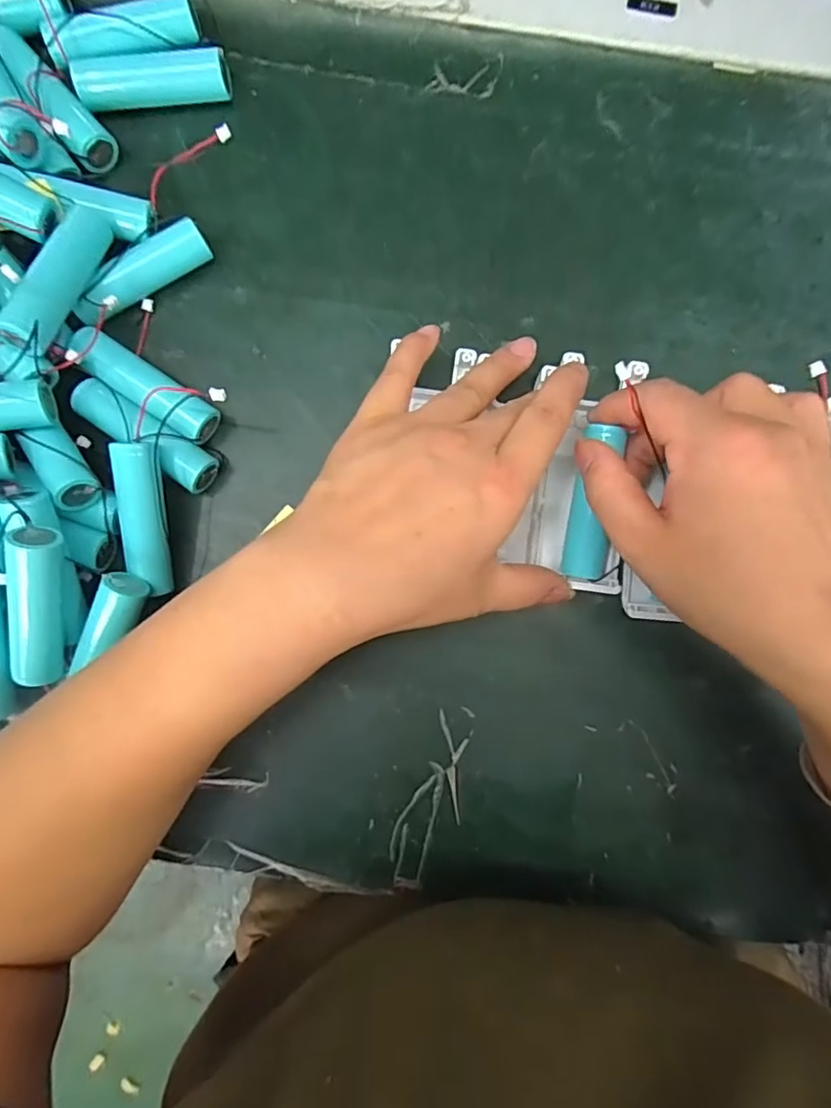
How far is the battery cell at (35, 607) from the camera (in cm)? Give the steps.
Edge pixels: (34, 526), (36, 687)
Physical span ≈ 6.3 cm
Span in the image = √((36 - 34)² + (687 - 526)²) = 161 px
Focal length ≈ 550 px
Depth = focal length × physical span / span in the image = 550 × 6.3 / 161 = 21.5 cm
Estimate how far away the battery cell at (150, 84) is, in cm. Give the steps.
Edge pixels: (73, 89), (229, 73)
Physical span ≈ 7.1 cm
Span in the image = √((229 - 73)² + (89 - 73)²) = 157 px
Depth = focal length × physical span / span in the image = 550 × 7.1 / 157 = 24.9 cm
